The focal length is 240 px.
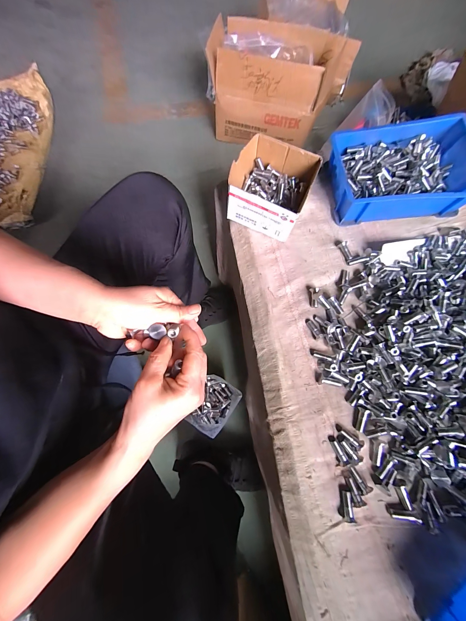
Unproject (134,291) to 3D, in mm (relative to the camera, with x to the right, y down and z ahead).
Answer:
(-105, -20, 260)

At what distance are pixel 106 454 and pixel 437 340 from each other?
1.606 feet

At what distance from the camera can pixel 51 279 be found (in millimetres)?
241

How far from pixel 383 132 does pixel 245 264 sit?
37.9 cm

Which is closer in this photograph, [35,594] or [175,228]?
[35,594]

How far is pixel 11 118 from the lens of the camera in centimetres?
98.1

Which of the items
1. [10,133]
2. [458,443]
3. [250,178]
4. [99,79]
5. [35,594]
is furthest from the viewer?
[99,79]

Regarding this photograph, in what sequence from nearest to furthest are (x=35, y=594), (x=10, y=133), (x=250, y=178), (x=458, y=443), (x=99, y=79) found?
1. (x=35, y=594)
2. (x=458, y=443)
3. (x=250, y=178)
4. (x=10, y=133)
5. (x=99, y=79)

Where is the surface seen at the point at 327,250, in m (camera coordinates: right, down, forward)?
(0.187, -0.120, 0.483)

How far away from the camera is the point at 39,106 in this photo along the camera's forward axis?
100.2cm

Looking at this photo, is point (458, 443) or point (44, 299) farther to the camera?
point (458, 443)

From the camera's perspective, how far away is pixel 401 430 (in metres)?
0.37

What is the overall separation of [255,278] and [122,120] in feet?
3.40

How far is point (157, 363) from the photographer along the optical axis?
24.7 centimetres

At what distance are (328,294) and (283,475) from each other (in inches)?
12.46

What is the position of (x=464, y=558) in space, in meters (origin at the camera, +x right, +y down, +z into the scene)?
(0.315, 0.338, 0.331)

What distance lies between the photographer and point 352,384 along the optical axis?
391 millimetres

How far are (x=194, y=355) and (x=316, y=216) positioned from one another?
1.380 feet

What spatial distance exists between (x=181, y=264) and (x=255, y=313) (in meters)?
0.17

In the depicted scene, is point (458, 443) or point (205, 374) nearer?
point (205, 374)

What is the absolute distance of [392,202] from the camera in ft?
1.46

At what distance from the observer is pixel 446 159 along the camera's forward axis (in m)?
0.50

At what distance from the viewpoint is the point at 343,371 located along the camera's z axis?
40.2cm
